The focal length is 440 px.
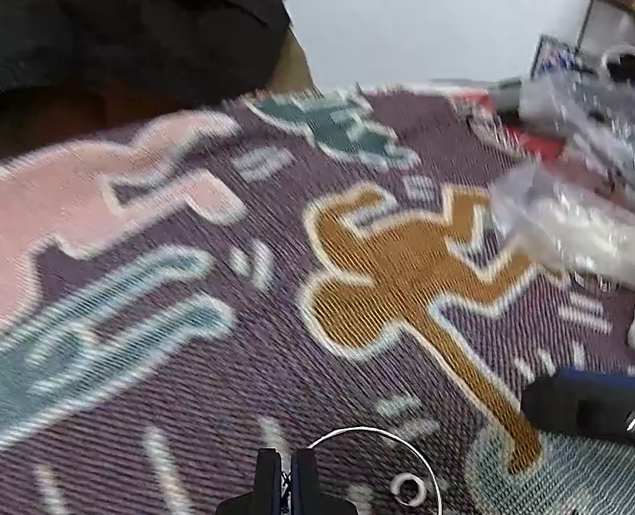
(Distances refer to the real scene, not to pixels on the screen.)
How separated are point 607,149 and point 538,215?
0.111 m

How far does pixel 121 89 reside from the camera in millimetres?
459

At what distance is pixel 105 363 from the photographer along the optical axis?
0.175 metres

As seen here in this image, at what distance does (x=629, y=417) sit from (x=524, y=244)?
0.611ft

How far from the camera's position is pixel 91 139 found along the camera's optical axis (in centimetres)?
27.1

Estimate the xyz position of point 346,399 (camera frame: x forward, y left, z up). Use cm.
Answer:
(17.7, -1.3, -5.9)

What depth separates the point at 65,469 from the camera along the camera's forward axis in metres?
0.137

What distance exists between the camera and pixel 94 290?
0.207 m

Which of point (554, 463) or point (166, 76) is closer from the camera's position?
point (554, 463)

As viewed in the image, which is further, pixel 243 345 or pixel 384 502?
pixel 243 345

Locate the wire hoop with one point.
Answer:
[429, 494]

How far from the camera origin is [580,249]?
21.9cm

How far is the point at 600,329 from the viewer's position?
8.99 inches

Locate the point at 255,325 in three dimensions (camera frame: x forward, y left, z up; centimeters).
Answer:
(19.9, 2.8, -3.1)

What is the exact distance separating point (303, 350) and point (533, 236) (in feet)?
0.489

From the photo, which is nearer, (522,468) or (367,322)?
(522,468)

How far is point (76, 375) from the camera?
0.168m

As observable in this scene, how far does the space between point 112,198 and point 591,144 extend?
1.096 ft
